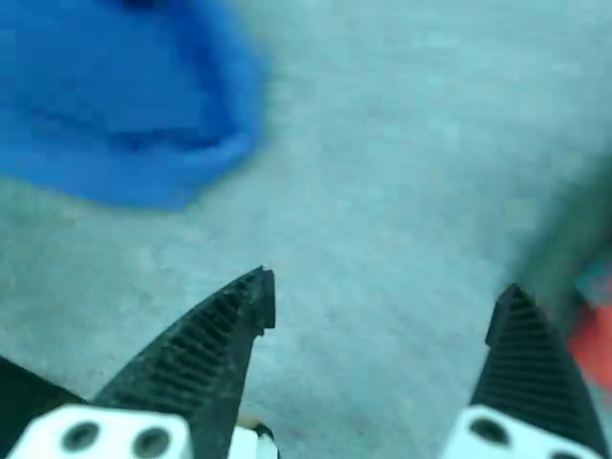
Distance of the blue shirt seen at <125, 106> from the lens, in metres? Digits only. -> 0.200
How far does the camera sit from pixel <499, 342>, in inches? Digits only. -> 3.8
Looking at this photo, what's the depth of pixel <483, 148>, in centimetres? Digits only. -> 20.7
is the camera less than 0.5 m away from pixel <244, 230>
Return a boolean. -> True
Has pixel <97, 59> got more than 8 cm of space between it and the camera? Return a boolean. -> True
